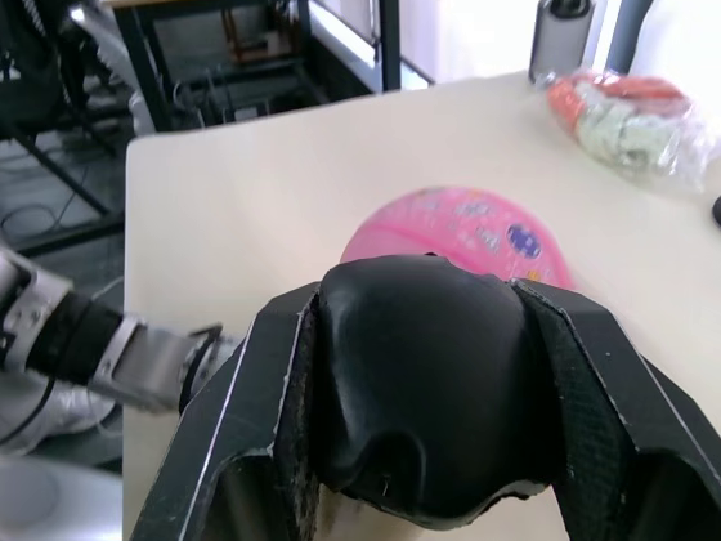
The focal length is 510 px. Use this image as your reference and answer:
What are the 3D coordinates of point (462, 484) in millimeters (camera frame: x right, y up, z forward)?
(13, -28, 65)

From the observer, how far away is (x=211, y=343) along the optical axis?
36.5 cm

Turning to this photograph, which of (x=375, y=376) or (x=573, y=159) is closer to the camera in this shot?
(x=375, y=376)

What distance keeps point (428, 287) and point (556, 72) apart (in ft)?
2.87

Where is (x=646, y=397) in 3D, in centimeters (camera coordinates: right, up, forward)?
(3.5, -1.5, 6.0)

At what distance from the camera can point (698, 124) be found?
58.7 centimetres

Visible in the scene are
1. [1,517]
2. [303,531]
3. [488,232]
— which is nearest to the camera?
[303,531]

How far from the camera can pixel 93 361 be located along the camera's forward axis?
34.9 cm

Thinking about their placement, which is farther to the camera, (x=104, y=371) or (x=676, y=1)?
(x=676, y=1)

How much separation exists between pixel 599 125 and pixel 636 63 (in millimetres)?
437

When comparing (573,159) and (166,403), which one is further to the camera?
(573,159)

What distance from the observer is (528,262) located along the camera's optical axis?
0.32m

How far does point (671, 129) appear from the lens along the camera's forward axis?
60.1 cm

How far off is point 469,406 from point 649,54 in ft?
3.59

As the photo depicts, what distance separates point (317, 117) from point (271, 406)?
81.9cm

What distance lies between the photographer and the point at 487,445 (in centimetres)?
6.7

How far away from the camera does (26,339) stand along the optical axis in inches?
13.20

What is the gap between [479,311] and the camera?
0.253 feet

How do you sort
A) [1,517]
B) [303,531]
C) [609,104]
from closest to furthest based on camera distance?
1. [303,531]
2. [1,517]
3. [609,104]

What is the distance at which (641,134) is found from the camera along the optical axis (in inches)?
24.22

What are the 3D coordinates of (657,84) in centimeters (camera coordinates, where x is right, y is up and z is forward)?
(41.8, 26.2, 69.0)
